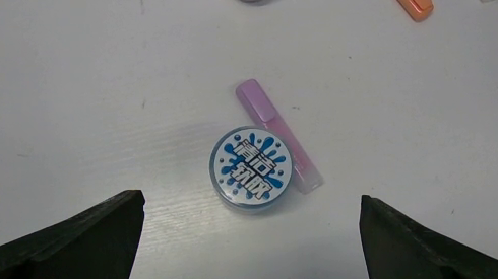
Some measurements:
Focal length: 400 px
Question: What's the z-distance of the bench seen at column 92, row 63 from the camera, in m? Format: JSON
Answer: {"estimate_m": 0.378}

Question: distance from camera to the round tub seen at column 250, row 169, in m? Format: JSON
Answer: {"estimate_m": 0.299}

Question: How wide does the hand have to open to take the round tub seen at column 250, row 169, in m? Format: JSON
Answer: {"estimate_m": 0.062}

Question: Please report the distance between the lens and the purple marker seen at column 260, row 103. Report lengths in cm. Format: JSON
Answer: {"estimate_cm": 36.6}

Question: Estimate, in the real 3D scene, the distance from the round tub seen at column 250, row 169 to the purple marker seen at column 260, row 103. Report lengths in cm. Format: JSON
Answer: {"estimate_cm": 8.9}

